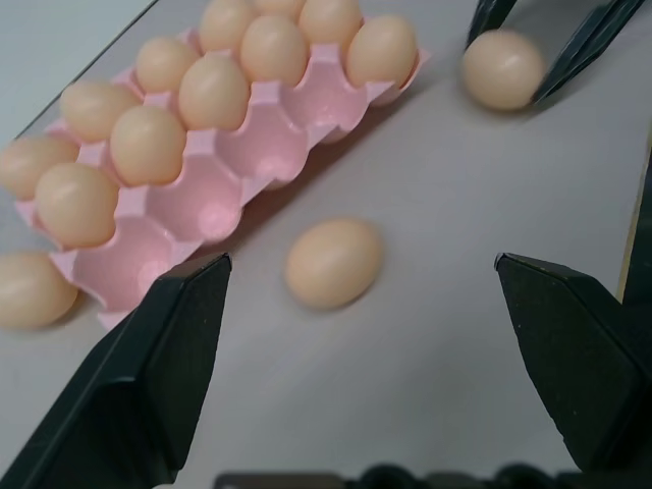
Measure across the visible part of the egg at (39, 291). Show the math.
True size ≈ 3.7 cm
Endpoints: (39, 252), (39, 328)
Size in the image = 328 - 252 = 76 px
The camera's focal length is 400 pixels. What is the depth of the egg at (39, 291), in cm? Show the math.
Depth = focal length × true size / size in the image = 400 × 3.7 / 76 = 19.5 cm
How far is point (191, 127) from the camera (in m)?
0.214
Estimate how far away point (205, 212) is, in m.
0.210
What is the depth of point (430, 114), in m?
0.238
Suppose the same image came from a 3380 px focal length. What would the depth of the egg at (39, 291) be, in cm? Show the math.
Depth = focal length × true size / size in the image = 3380 × 3.7 / 76 = 164.6 cm
